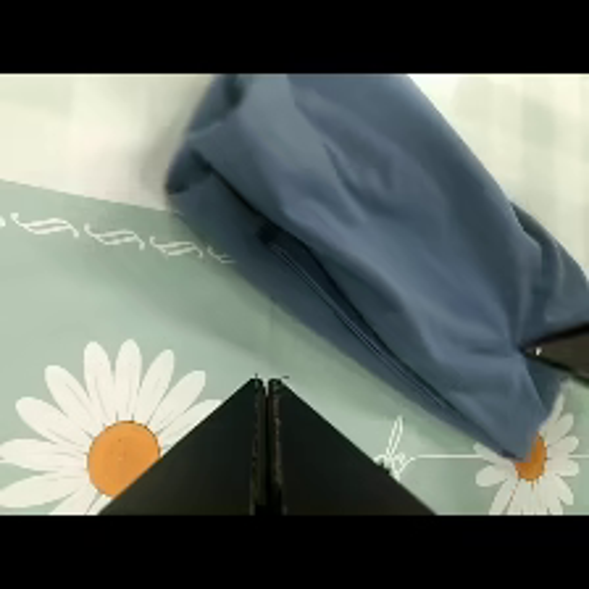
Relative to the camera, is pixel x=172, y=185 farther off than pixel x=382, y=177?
no

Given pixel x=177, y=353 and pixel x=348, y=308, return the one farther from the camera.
pixel x=348, y=308

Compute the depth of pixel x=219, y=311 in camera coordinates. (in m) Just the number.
0.35

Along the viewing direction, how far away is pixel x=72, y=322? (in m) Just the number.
0.31

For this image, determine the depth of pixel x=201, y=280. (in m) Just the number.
0.35

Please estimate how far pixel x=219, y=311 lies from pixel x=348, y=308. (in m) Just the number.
0.09

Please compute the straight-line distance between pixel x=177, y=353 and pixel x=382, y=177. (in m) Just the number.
0.18

